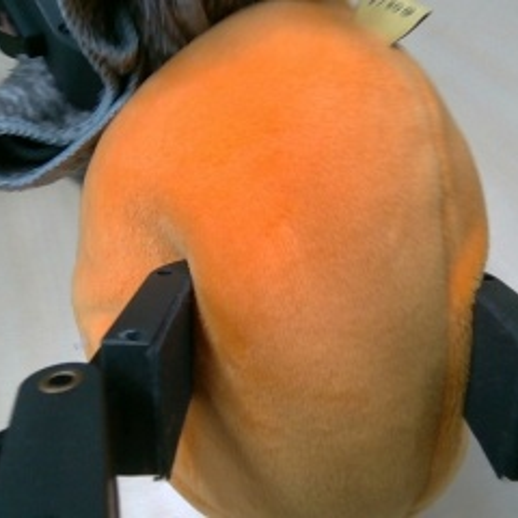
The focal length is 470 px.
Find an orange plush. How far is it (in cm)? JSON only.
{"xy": [283, 169], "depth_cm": 7.9}
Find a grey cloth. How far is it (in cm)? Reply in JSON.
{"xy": [22, 141], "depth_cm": 12.3}
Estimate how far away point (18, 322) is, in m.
0.214
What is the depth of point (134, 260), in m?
0.096
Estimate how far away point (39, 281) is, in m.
0.226
